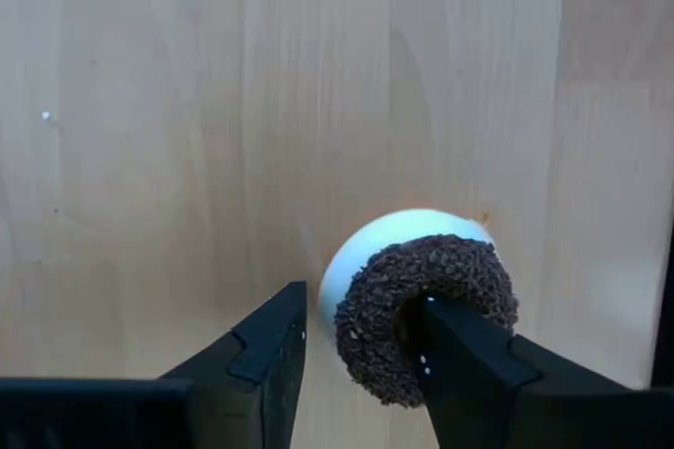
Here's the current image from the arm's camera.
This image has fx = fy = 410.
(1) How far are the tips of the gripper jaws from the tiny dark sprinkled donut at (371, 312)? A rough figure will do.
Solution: 2 centimetres.
